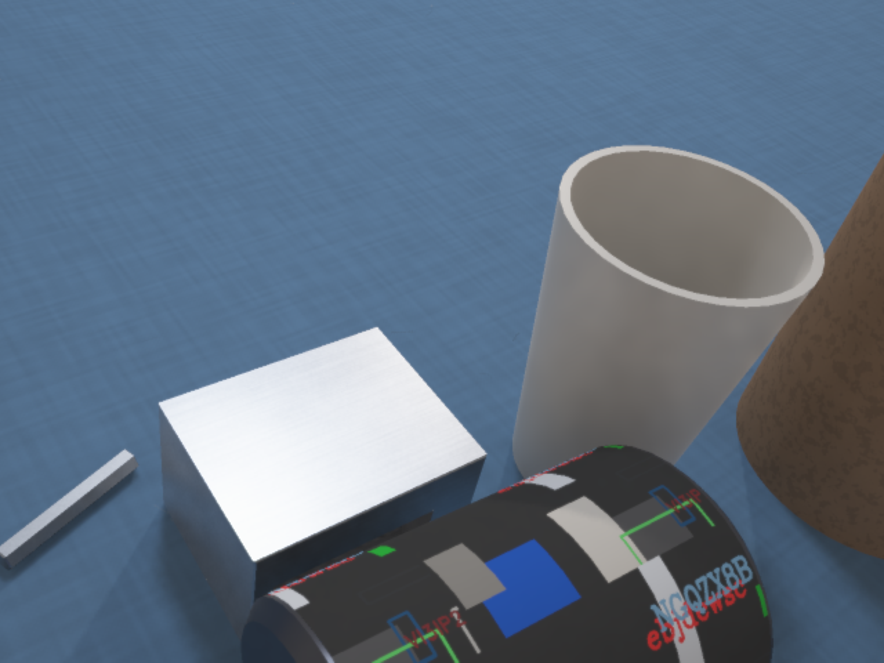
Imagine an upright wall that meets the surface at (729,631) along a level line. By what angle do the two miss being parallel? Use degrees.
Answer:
43 deg
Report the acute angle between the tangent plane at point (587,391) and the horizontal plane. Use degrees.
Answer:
84 deg
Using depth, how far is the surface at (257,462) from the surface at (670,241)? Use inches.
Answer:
5.9 inches
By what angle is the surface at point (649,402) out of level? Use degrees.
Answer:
84 deg
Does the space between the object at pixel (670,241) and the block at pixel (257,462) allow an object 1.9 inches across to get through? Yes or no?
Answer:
no
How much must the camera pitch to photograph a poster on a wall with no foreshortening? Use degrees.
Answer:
42 deg
